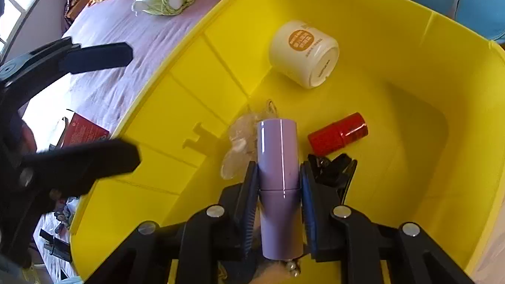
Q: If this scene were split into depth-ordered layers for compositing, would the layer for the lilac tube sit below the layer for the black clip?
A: no
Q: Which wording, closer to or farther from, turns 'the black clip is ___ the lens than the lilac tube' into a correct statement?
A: farther from
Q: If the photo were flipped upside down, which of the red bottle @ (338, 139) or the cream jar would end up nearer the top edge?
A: the red bottle
